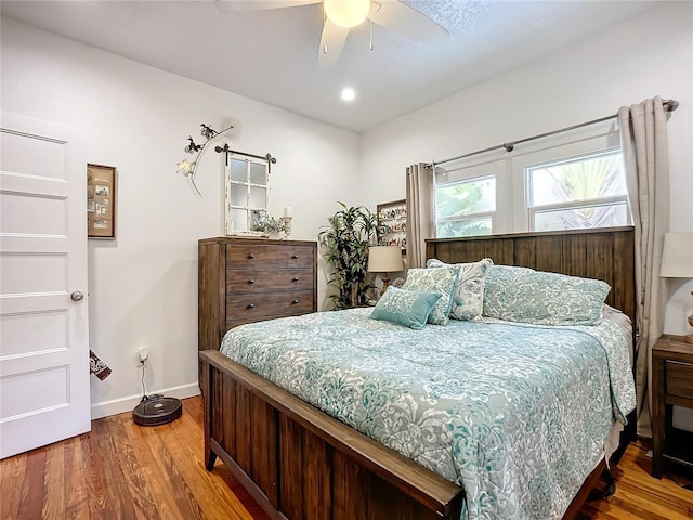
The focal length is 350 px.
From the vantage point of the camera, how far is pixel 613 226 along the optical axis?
247 cm

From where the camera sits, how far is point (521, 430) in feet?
3.31

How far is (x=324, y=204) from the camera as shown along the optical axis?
13.8ft

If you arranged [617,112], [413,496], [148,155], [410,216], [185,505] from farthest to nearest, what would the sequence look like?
1. [410,216]
2. [148,155]
3. [617,112]
4. [185,505]
5. [413,496]

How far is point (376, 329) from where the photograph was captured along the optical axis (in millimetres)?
1975

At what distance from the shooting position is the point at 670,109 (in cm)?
229

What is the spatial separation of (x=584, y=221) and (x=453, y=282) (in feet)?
4.35

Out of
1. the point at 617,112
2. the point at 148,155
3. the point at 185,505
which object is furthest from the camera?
the point at 148,155

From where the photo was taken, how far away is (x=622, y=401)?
5.81 feet

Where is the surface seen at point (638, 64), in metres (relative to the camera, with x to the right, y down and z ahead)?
(2.04, -1.36, 2.43)

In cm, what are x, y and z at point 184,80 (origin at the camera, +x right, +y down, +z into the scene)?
(-147, -162, 315)

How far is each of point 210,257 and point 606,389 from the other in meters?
2.80

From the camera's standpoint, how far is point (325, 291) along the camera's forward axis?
418 centimetres

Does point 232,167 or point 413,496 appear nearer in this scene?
point 413,496

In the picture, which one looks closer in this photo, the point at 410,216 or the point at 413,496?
the point at 413,496

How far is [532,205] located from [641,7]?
4.74 ft

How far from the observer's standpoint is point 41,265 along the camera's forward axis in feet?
7.52

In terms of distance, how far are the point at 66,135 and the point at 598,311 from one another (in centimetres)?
359

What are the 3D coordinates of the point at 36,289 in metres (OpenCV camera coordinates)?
(-2.02, 0.19, 2.27)

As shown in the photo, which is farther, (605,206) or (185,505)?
(605,206)

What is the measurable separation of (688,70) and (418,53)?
5.80 ft

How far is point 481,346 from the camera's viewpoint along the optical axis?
5.22ft

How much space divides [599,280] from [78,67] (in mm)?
4145
